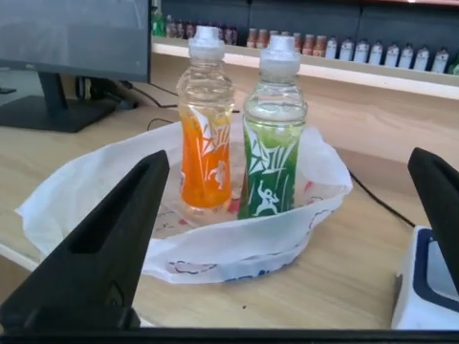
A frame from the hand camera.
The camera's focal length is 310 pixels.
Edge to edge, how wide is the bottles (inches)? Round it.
2in

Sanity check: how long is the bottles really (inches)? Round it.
It measures roughly 9in.

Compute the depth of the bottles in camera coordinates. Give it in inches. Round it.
I'd say 14in.

